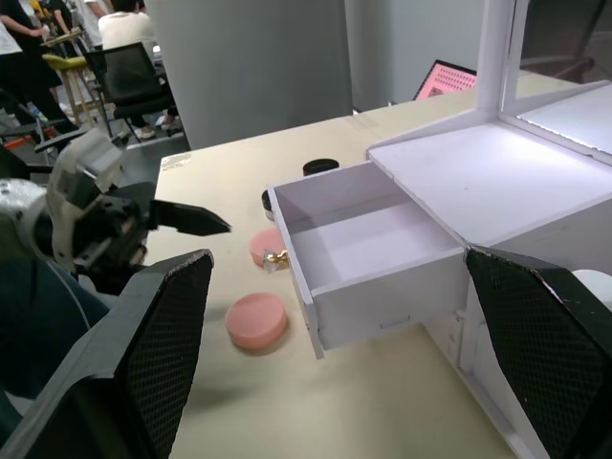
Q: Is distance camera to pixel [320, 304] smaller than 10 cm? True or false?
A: False
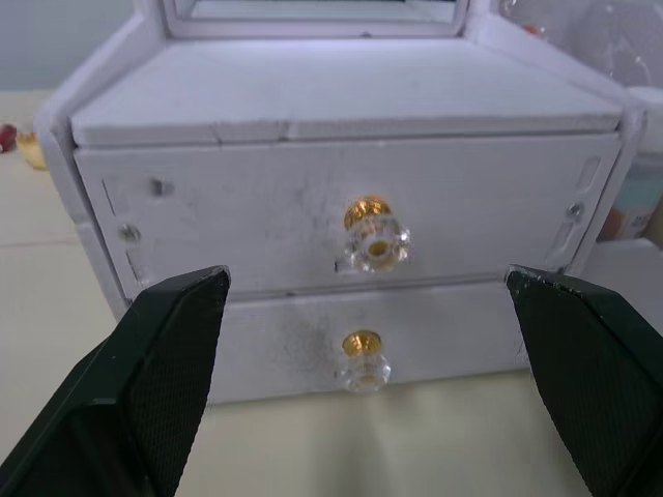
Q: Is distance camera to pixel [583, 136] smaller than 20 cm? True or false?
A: True
